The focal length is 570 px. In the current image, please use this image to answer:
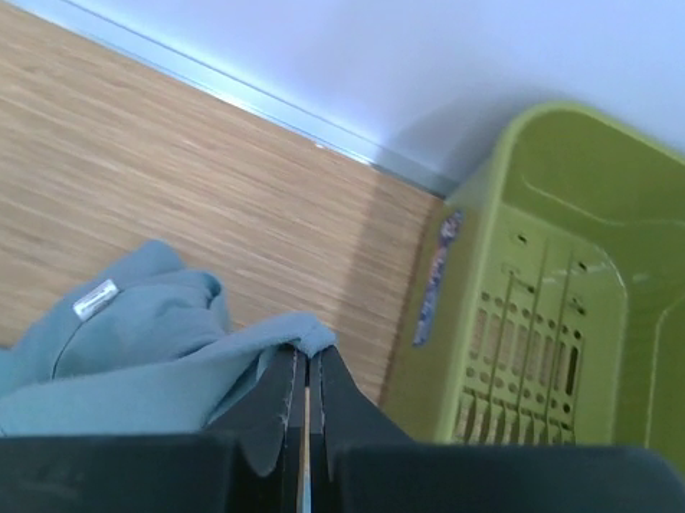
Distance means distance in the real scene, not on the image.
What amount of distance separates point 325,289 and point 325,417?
431mm

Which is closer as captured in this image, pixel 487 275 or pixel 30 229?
pixel 30 229

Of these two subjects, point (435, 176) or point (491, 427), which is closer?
point (491, 427)

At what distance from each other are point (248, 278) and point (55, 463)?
0.47 metres

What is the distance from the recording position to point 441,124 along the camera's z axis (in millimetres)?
552

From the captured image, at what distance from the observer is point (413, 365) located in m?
0.44

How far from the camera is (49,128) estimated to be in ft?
1.56

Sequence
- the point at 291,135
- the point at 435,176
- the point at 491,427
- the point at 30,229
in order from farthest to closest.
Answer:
the point at 435,176 → the point at 291,135 → the point at 491,427 → the point at 30,229

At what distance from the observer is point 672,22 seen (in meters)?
0.39

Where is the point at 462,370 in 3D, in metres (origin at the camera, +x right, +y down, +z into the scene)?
(0.075, 0.072, 0.355)

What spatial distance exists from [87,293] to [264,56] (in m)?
0.27

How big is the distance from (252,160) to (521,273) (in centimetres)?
28.9

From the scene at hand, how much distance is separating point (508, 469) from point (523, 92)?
19.60 inches

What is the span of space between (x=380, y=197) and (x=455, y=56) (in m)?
0.15

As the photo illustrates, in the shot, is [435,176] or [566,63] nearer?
[566,63]

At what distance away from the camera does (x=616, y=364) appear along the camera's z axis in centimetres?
58.0

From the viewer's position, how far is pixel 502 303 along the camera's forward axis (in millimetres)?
558

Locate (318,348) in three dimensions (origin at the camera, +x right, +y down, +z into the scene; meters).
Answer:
(-0.006, 0.022, 0.134)

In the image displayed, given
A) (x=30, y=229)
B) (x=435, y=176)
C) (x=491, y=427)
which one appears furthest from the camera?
(x=435, y=176)

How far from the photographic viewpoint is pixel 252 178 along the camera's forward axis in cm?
52.8

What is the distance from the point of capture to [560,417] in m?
0.54

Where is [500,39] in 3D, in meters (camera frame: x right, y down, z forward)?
(0.120, -0.166, 0.444)

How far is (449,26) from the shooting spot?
17.52 inches
